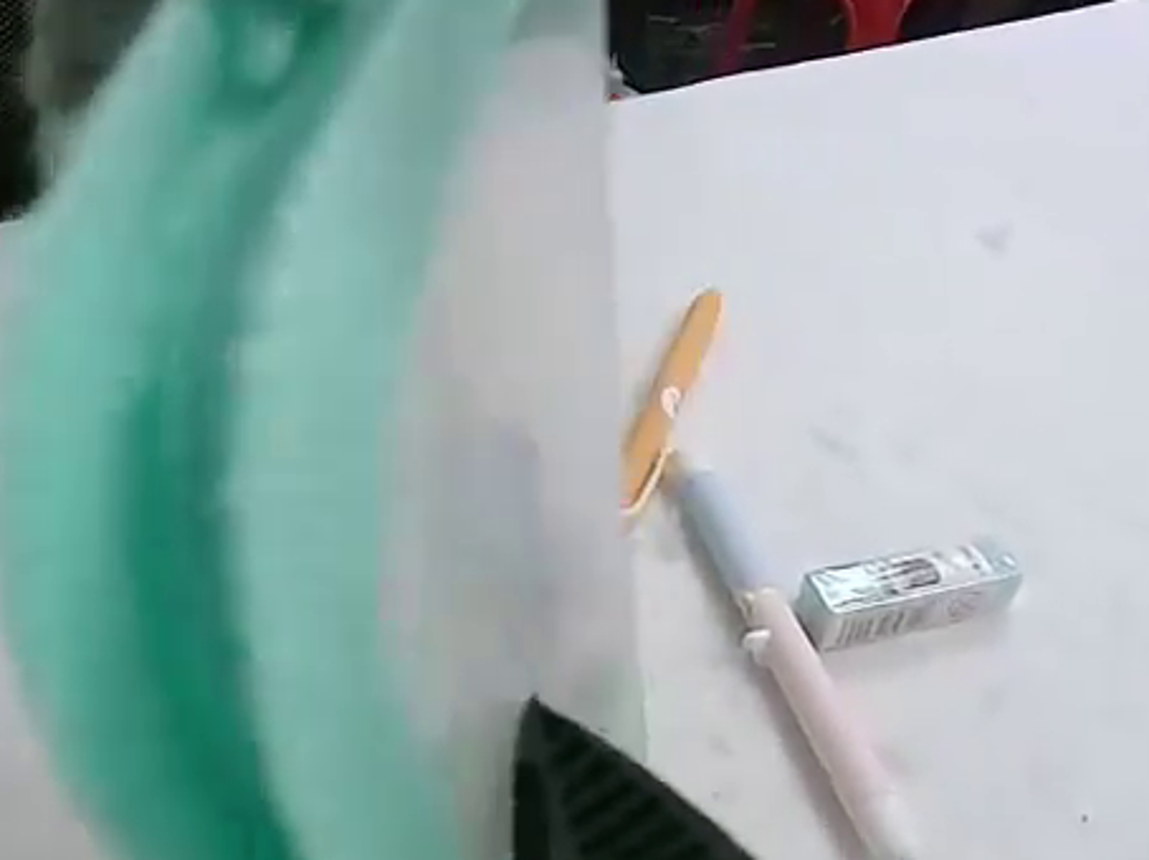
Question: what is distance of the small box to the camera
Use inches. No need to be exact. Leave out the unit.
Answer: 12

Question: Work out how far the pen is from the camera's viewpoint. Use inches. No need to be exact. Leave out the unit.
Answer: 12

